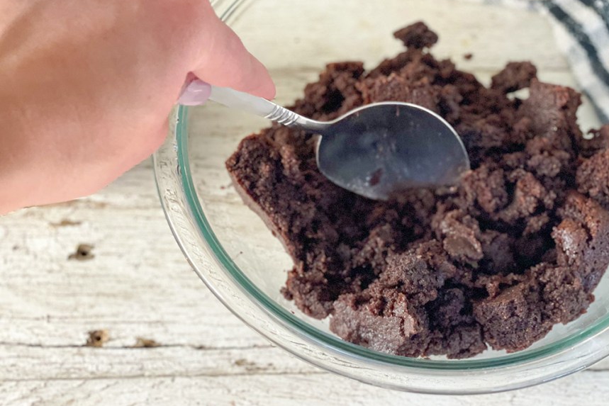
Range to the metal spoon? [centimetres]
Answer: ~32.0 cm.
Could you work out the distance between point (4, 325) and point (291, 12)? [centimetres]
Answer: ~17.9 cm.
Which is further off, point (291, 12) or point (63, 100)?
Answer: Point (291, 12).
